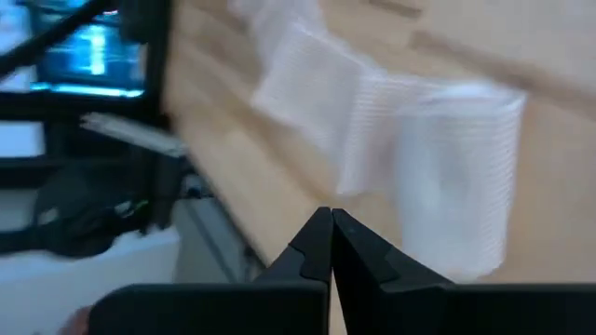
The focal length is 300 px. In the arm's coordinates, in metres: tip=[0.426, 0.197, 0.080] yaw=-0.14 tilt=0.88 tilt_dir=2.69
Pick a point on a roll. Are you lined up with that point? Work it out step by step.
Roll: at (456, 186)
Spot straight below the gripper: (444, 188)
Error right in the image ≈ 0.007 m
Error up in the image ≈ 0.003 m
Image right, in the arm's axes = (cos(yaw), sin(yaw)) = (cos(-0.14), sin(-0.14)) = (0.990, -0.140)
Image up, in the arm's axes = (-sin(yaw), cos(yaw)) = (0.140, 0.990)
Move = error right × image right + error up × image up = 0.007 × (0.990, -0.140) + 0.003 × (0.140, 0.990) = (0.007, 0.002) m
Target = tip + move = (0.426, 0.197) + (0.007, 0.002) = (0.433, 0.199) m
Distance to move = √(0.007² + 0.002²) = 0.007 m
Lined up (within 0.02 m)? 0.007 < 0.02, so yes
